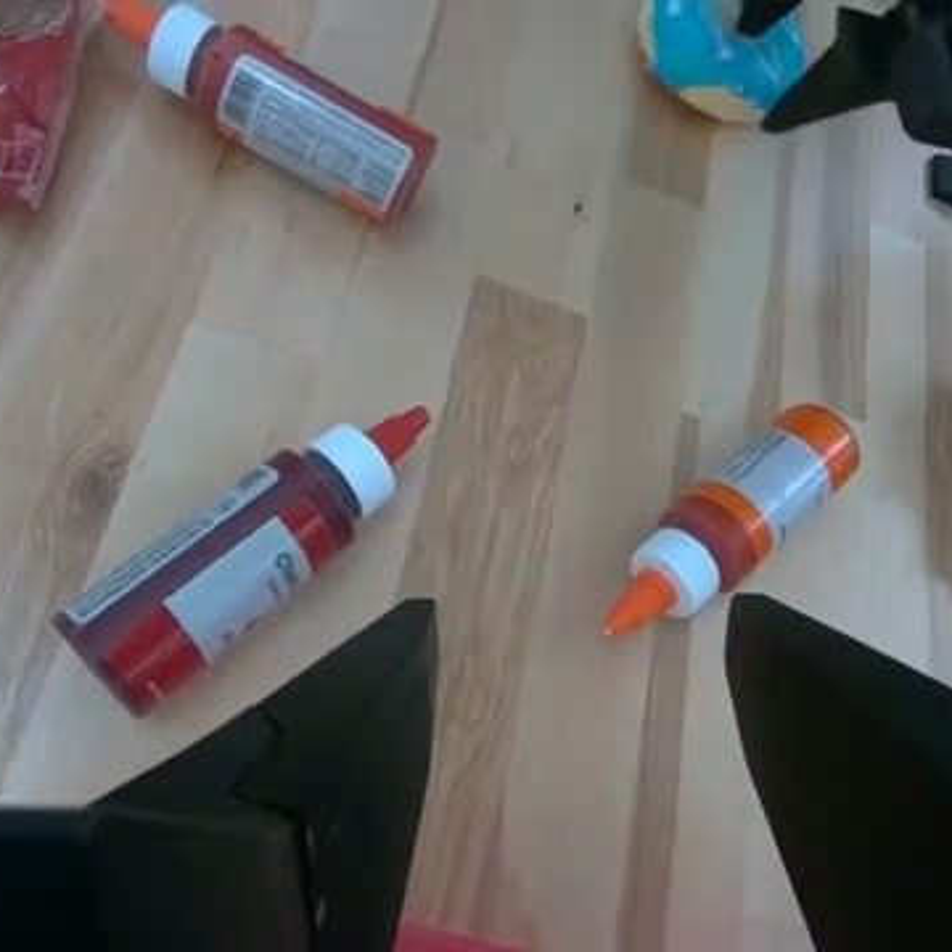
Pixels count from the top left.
### Which half of the frame is the better place to drop a tool that must not touch the small orange-capped bottle at pixel <731, 519>, right or left?
left

### If the image were flipped only top to bottom, which side of the small orange-capped bottle at pixel <731, 519> would the red sauce bottle at pixel <154, 622> be on, left or right?
left

